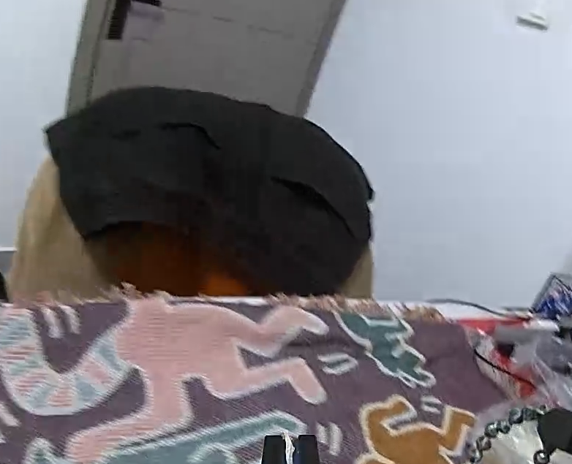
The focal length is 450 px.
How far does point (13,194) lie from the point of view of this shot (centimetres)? Approximately 141.3 centimetres.
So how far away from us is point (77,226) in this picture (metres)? About 0.485 metres from the camera.
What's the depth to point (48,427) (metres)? 0.271 metres, roughly.
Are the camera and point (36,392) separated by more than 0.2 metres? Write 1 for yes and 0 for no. 1
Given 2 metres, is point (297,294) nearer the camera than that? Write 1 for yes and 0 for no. 1
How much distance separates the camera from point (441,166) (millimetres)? Its depth is about 1168 millimetres.
